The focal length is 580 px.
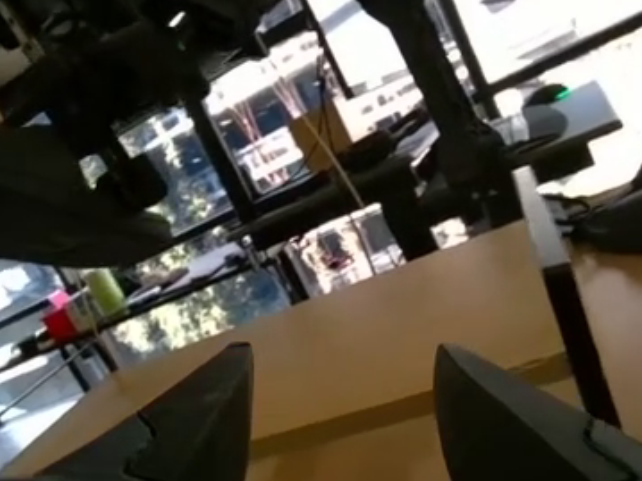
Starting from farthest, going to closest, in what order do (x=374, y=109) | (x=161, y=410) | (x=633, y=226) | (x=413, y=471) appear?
(x=374, y=109) > (x=633, y=226) > (x=413, y=471) > (x=161, y=410)

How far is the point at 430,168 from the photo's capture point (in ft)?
4.031

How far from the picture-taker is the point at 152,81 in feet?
1.475

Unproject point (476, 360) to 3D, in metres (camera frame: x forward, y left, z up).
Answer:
(0.096, -0.026, -0.020)

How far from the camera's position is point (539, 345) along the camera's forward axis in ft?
0.774

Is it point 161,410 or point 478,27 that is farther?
point 478,27

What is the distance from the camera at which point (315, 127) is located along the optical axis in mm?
1320

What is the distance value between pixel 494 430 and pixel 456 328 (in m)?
0.221

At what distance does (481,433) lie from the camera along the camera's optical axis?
3.25 inches

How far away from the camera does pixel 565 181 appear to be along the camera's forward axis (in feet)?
3.280

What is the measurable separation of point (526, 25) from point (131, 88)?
276.5 cm

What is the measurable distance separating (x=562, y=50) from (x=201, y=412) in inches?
121.98

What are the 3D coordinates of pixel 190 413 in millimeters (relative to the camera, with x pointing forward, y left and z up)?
(73, 17, -22)

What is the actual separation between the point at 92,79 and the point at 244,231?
89.5 cm

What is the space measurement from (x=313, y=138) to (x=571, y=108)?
0.536 metres

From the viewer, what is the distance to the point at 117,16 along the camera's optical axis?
1.612ft

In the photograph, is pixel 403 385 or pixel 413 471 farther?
pixel 413 471

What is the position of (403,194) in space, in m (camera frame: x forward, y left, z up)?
(1.183, -0.164, 0.092)

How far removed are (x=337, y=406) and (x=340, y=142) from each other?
1.095m

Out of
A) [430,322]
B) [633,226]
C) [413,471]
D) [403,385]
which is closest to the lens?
[403,385]

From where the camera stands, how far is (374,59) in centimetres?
102.3

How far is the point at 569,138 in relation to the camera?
995 mm

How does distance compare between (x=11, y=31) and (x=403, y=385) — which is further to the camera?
(x=11, y=31)
